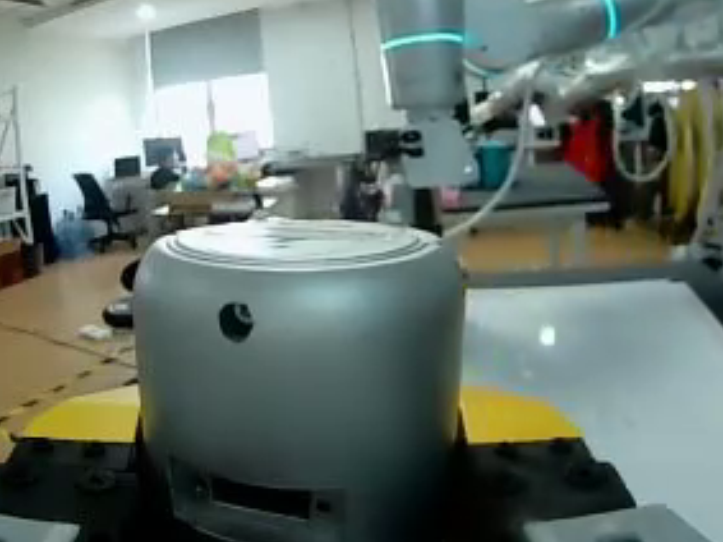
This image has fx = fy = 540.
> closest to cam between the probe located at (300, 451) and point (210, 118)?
the probe located at (300, 451)
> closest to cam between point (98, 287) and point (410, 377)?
point (410, 377)
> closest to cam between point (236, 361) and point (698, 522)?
point (236, 361)
